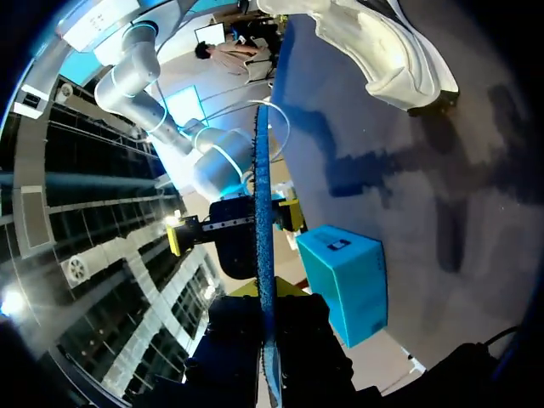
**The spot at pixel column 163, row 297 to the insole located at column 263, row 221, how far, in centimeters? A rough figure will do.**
Close to 559 centimeters.

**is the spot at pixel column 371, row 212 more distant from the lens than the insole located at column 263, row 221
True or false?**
True

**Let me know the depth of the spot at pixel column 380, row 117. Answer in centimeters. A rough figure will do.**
About 24 centimeters.

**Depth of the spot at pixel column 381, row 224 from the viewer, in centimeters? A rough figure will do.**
Looks like 35 centimeters.

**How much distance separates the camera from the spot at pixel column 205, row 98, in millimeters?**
Looks like 1665 millimeters.

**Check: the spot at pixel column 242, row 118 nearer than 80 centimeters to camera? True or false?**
False

